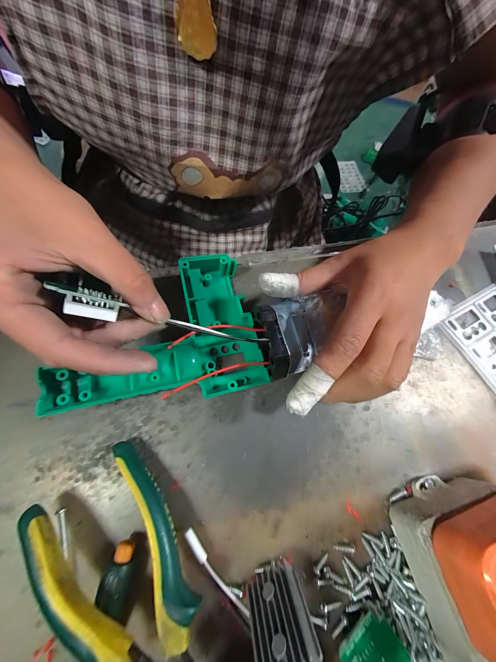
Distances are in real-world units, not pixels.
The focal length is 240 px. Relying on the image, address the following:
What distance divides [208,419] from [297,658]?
4.97 inches

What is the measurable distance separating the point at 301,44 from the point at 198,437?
261 millimetres

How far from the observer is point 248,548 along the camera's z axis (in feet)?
0.53

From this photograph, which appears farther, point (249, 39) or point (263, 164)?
point (263, 164)

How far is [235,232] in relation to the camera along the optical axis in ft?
1.00

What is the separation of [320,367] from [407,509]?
0.12 m

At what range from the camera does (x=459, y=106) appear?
206 millimetres

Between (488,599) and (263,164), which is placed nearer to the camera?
(488,599)

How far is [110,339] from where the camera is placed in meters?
0.14

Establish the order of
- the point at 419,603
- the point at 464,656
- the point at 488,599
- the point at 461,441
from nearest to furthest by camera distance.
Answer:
the point at 488,599 < the point at 464,656 < the point at 419,603 < the point at 461,441

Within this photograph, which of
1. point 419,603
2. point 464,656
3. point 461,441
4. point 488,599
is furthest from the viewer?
point 461,441

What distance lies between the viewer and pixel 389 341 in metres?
0.15

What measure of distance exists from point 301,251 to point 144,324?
0.18 m

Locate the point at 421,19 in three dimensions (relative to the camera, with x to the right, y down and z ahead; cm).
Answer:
(10.4, -18.7, 14.1)

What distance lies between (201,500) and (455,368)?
0.803 ft

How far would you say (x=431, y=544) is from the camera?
139 mm

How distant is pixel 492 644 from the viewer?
111 mm

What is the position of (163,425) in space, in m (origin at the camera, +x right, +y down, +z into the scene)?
(-0.066, 0.073, 0.182)

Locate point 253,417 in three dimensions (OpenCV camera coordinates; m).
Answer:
(0.004, 0.069, 0.189)

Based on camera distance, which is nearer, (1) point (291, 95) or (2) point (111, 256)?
(2) point (111, 256)

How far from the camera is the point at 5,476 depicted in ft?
0.54

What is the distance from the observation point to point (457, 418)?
0.20m

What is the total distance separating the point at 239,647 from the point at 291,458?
0.11 m
